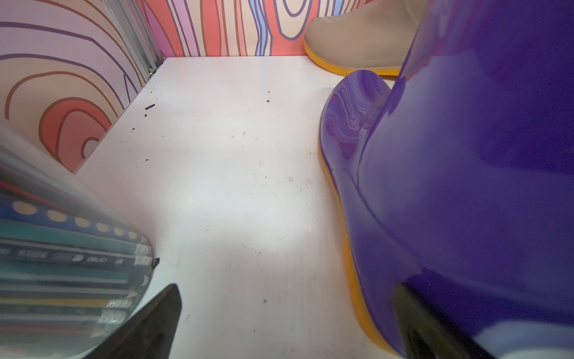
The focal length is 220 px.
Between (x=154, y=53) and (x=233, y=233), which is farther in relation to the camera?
(x=154, y=53)

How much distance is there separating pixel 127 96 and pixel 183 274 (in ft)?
1.15

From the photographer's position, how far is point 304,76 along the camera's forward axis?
1.057ft

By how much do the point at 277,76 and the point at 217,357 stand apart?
315 mm

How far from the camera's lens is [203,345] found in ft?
0.47

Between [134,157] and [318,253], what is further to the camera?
[134,157]

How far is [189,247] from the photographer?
0.586ft

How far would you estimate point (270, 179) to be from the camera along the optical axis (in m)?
0.21

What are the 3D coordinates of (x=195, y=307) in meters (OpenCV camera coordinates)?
(-0.064, 0.083, 0.154)

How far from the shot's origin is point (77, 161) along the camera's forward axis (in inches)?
11.70

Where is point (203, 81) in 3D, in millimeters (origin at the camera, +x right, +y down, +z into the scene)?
(-126, -139, 326)

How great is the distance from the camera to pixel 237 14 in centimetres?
35.5

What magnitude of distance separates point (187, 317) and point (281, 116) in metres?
0.21

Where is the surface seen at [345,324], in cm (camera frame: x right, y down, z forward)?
(3.8, 8.8, 14.5)

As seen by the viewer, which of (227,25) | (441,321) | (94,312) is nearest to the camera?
(441,321)

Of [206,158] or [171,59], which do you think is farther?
[171,59]

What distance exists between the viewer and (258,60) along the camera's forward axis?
358mm

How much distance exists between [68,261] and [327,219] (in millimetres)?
164

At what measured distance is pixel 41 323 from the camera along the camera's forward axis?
4.25 inches

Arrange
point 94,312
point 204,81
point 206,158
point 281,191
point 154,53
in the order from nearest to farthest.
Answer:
point 94,312 < point 281,191 < point 206,158 < point 204,81 < point 154,53

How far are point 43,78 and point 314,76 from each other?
0.34 metres

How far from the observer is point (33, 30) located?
242mm
